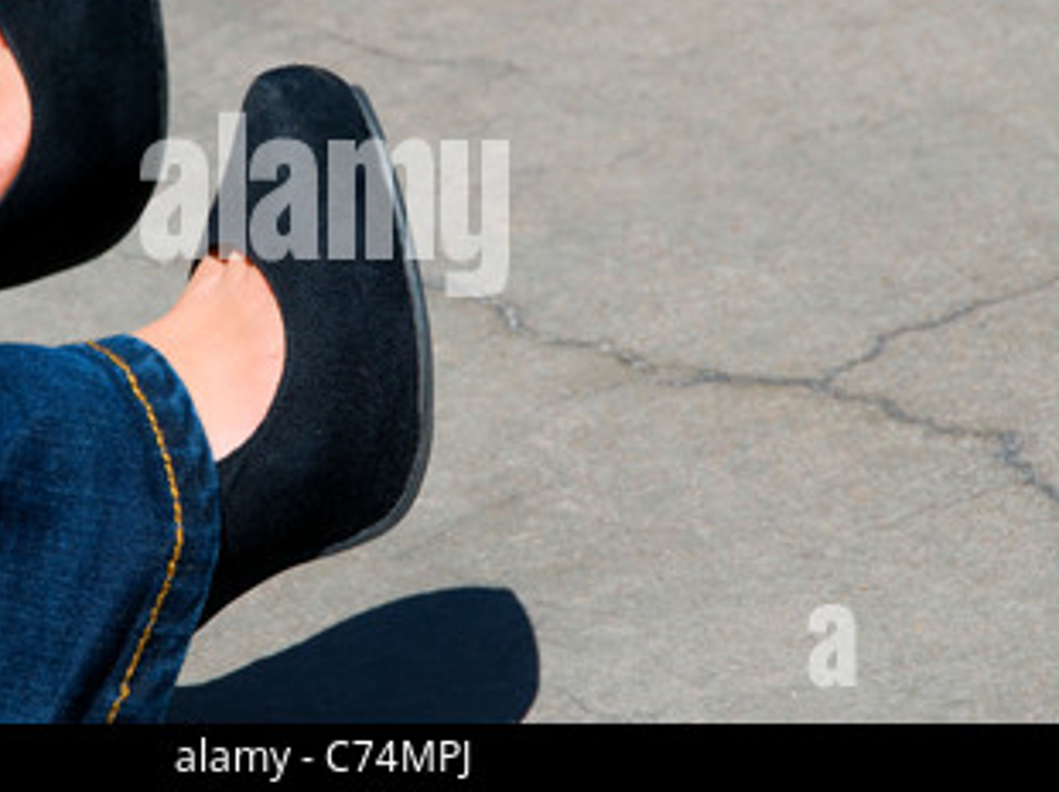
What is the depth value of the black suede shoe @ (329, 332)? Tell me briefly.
About 1.31 m.
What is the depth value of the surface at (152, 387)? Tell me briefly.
About 1.26 m.
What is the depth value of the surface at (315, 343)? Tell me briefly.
About 1.31 m.
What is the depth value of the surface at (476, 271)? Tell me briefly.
About 1.70 m.
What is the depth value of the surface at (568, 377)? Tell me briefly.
About 1.59 m.
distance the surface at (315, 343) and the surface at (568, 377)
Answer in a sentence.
It's about 0.31 m.
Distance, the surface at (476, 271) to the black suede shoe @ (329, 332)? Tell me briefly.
approx 0.40 m
